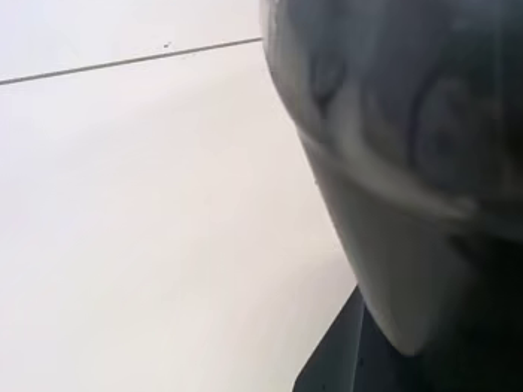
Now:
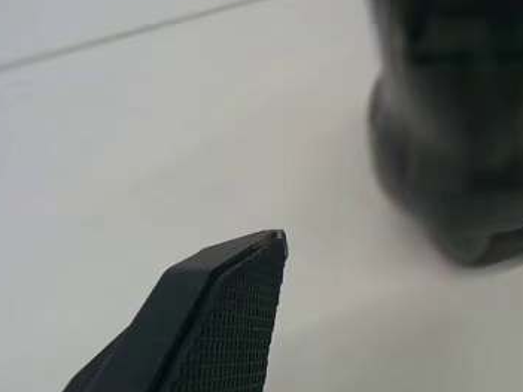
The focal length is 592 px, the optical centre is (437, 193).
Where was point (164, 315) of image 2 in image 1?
on the gripper
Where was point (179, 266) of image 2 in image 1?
on the gripper
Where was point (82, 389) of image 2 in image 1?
on the gripper
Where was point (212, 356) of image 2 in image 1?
on the gripper
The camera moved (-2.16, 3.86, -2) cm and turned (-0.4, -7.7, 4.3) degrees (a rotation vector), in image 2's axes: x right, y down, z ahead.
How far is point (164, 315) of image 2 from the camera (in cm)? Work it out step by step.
Match in image 1: it moves with the camera, so can't triangulate
Depth: about 6.8 cm
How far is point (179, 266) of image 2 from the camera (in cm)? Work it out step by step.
Match in image 1: it moves with the camera, so can't triangulate
Depth: about 7.8 cm
